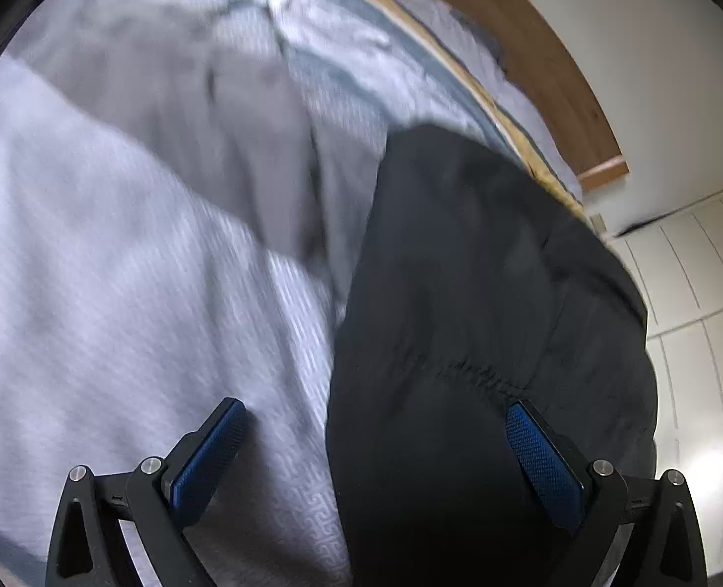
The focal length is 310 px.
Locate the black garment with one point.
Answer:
(478, 321)

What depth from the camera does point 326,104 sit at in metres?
0.241

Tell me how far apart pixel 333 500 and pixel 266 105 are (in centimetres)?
24.4

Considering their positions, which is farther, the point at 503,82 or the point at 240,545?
the point at 503,82

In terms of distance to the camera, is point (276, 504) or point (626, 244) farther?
point (626, 244)

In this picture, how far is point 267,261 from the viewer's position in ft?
0.481

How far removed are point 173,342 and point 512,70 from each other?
1589 mm

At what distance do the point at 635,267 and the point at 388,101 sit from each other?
192.5 cm

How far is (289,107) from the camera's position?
0.626ft

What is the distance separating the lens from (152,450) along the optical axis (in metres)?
0.083

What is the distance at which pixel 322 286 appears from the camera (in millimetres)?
168

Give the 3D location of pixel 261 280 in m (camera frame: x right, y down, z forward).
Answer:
(-0.047, -0.006, 0.139)

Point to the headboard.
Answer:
[558,77]

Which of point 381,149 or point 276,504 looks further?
point 381,149

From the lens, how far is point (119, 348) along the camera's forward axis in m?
0.087

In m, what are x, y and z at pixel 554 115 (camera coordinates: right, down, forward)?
(0.929, -0.902, 1.100)

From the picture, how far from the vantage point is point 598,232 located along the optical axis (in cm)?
158.2

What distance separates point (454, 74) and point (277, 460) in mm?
1018

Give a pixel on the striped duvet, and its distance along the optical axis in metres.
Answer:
(121,270), 0.094 metres

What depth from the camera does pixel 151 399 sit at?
89 mm
